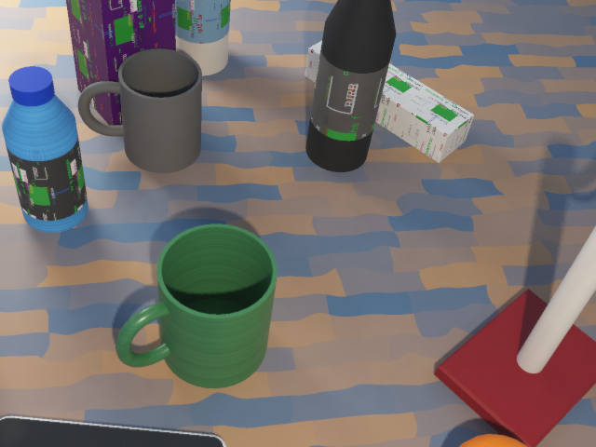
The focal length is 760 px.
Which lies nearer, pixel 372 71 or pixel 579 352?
pixel 579 352

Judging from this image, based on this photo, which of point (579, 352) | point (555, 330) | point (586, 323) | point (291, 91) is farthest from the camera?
point (291, 91)

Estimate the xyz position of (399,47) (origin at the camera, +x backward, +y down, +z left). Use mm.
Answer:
(-856, -200, -114)

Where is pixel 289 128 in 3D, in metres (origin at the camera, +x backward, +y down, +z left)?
(-0.744, -0.094, 0.009)

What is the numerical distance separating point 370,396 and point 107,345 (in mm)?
198

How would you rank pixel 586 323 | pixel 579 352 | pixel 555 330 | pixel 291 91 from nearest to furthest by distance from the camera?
pixel 555 330, pixel 579 352, pixel 586 323, pixel 291 91

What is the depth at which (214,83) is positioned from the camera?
2.553ft

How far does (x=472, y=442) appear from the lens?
1.594 feet

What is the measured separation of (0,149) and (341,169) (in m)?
0.31

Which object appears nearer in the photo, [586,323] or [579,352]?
[579,352]

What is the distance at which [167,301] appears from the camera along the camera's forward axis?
491 millimetres

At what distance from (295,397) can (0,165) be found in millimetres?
339

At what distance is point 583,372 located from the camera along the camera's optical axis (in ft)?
1.88

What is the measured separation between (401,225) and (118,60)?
289 mm

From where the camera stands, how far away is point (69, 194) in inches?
23.77

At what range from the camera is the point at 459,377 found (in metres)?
0.56

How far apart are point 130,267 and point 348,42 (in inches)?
9.94

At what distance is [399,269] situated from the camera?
640mm

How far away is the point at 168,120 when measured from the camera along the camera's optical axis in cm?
64.0

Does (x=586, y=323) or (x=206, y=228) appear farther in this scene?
(x=586, y=323)

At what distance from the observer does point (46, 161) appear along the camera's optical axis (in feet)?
1.86

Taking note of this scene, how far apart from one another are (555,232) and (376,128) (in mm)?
199

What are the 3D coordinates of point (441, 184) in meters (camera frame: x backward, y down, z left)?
(-0.714, -0.037, -0.136)
